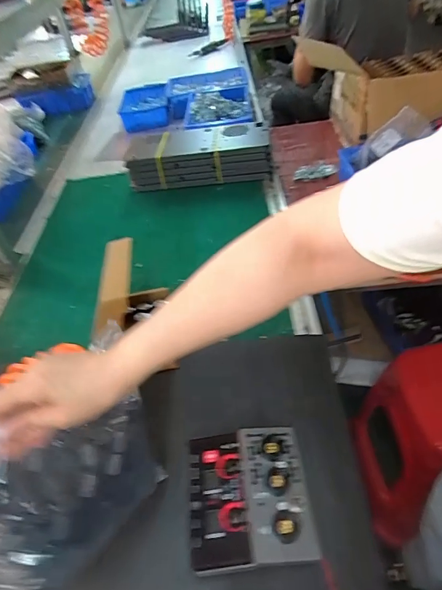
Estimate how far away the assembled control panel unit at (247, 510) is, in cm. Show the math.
Opposite edges: (252, 427), (252, 567)
Real size ≈ 17.3 cm
Size in pixels = 567 − 427 = 140 px
Focal length ≈ 380 px
Depth = focal length × real size / size in pixels = 380 × 17.3 / 140 = 47.0 cm
